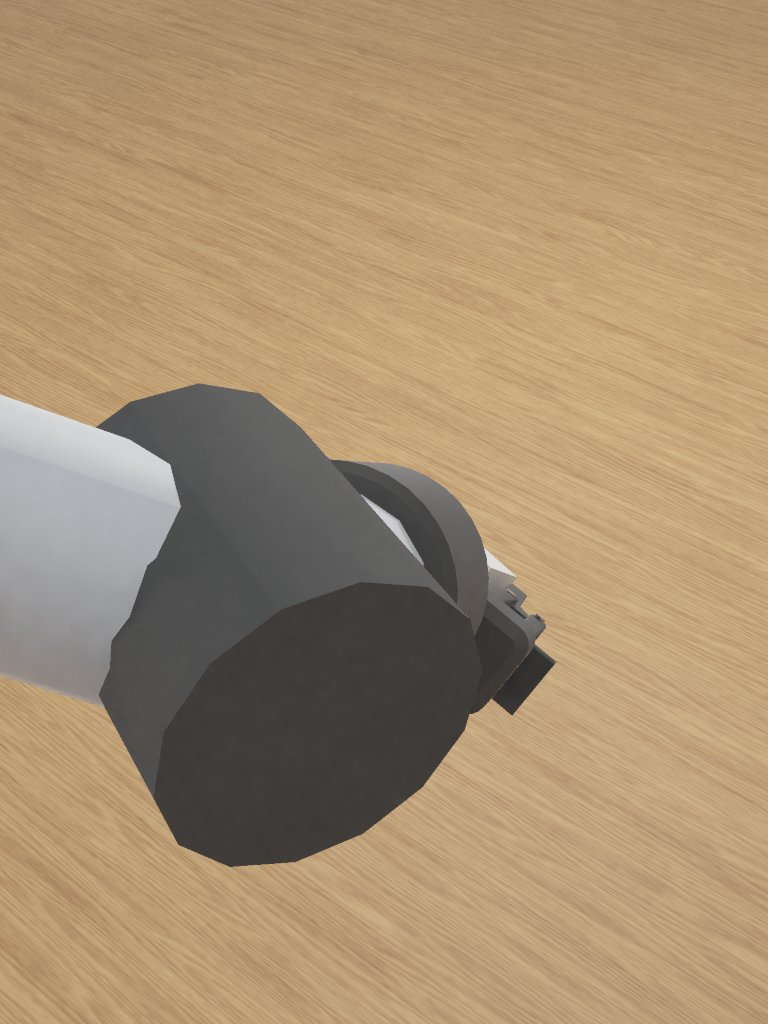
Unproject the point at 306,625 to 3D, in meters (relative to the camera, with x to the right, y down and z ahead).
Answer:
(-0.015, 0.022, 0.279)

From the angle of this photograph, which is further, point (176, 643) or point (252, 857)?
point (252, 857)

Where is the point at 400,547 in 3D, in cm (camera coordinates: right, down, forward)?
(0.4, 0.8, 31.1)

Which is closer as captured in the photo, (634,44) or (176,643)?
(176,643)

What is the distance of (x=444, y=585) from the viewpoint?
389 millimetres

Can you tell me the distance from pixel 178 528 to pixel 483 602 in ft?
0.536

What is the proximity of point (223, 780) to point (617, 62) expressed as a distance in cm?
392.0

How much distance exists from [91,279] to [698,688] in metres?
1.555

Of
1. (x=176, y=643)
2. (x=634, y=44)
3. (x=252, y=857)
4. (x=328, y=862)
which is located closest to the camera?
(x=176, y=643)

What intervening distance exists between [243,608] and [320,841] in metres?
0.070

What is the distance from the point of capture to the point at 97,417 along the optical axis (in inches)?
97.73

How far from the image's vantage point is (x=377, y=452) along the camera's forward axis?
240.7cm

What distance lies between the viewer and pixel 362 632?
0.946 feet

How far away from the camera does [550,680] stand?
6.462ft

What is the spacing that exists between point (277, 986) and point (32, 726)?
52.5cm

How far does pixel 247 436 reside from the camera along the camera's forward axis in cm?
32.2

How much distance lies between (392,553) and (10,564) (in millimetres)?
78

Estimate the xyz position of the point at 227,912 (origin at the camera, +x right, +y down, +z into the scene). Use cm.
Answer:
(-18.2, 46.5, 165.4)

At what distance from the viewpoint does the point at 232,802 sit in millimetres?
297

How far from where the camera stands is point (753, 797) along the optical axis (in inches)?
71.02

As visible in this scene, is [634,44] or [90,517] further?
[634,44]

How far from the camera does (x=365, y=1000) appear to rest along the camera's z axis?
1.563 meters

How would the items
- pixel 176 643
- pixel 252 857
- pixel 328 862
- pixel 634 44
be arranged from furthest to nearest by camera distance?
pixel 634 44 → pixel 328 862 → pixel 252 857 → pixel 176 643
